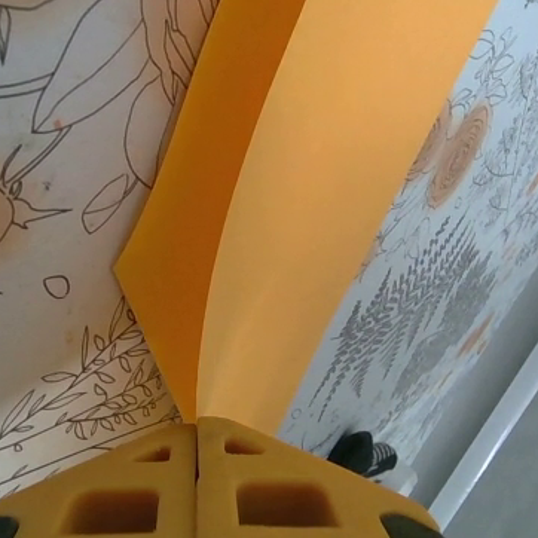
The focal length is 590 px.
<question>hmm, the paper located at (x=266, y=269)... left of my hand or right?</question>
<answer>right</answer>
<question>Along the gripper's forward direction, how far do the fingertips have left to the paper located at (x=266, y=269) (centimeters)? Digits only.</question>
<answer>2.6</answer>
